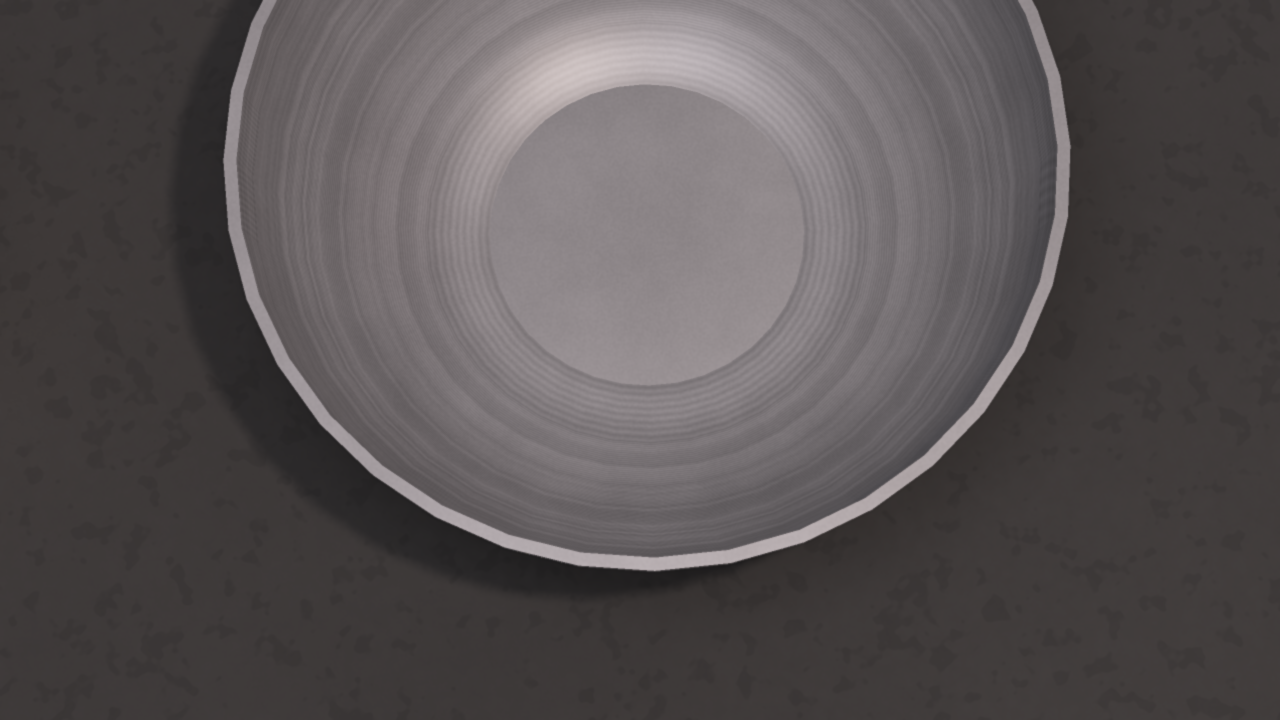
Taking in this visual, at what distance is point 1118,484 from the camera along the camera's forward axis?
2.411ft

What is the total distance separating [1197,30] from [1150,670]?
0.169 metres

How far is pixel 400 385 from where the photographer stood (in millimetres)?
717

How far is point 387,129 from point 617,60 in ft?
0.208

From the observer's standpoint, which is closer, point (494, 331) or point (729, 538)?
point (729, 538)

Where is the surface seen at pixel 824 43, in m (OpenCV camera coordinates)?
(0.047, -0.081, 0.748)

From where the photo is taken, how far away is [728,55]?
2.481ft

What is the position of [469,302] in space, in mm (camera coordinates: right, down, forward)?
(-43, -15, 741)

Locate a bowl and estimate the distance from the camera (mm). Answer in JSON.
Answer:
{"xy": [647, 252], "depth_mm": 746}

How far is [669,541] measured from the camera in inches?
27.26

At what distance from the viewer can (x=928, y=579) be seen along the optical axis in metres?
0.729

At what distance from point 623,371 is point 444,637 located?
80mm

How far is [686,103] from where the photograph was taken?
0.756 meters

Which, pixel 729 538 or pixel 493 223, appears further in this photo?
pixel 493 223

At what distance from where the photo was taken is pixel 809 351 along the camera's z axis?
0.737 m

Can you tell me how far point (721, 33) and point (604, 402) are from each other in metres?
0.102

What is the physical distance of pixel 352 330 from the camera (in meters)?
0.717
